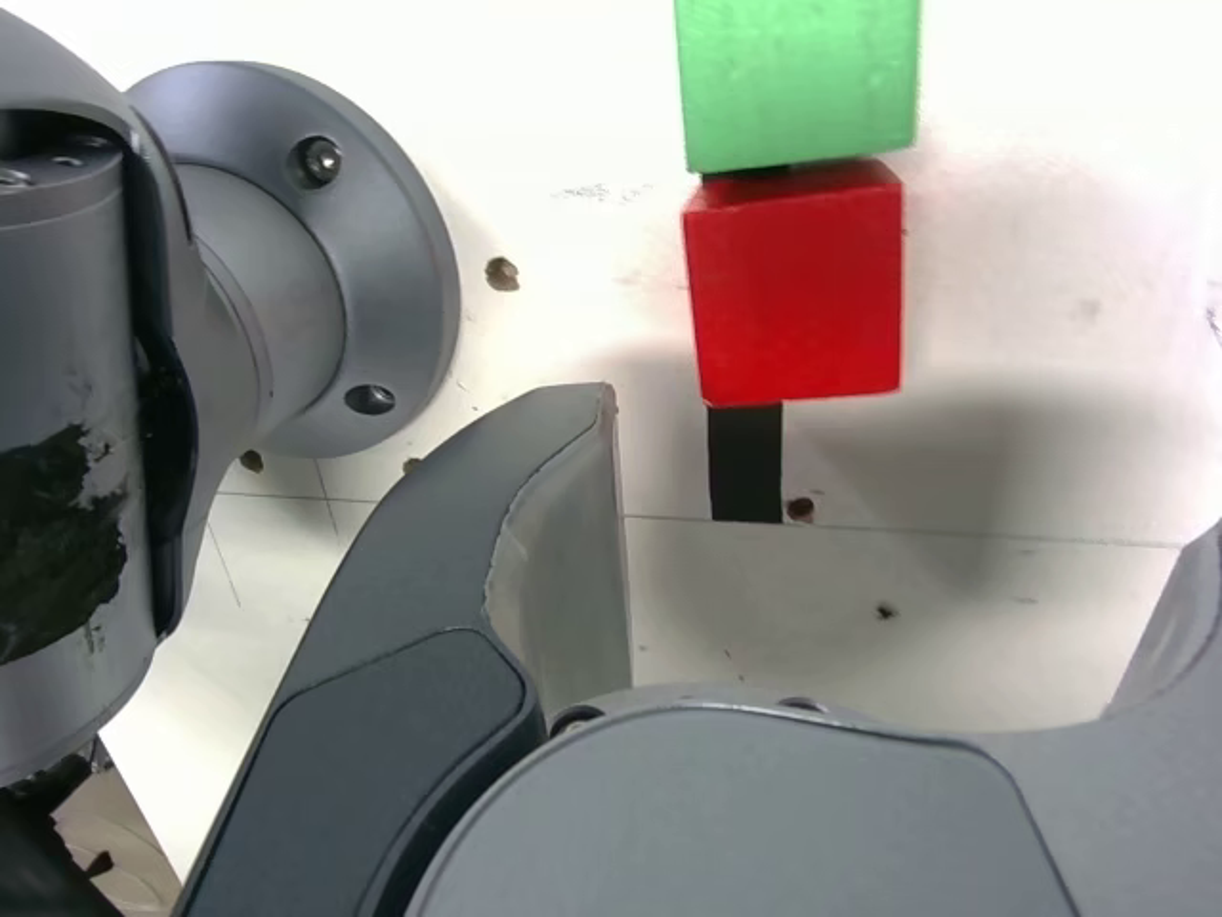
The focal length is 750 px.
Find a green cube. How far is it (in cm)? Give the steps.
Location: (795, 79)
Opposite edges: (680, 87), (919, 87)
Apparent size = 919 - 680 = 239 px
Real size ≈ 3.9 cm
Distance = focal length × real size / apparent size = 750 × 3.9 / 239 = 12.2 cm
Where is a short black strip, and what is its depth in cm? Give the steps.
Location: (745, 467)
Opposite edges: (709, 464), (779, 464)
Apparent size = 779 - 709 = 70 px
Real size ≈ 1.9 cm
Distance = focal length × real size / apparent size = 750 × 1.9 / 70 = 20.4 cm
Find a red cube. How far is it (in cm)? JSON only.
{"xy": [791, 283], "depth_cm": 14.0}
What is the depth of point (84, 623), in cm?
13.1
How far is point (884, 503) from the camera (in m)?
0.203
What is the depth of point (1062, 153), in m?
0.156
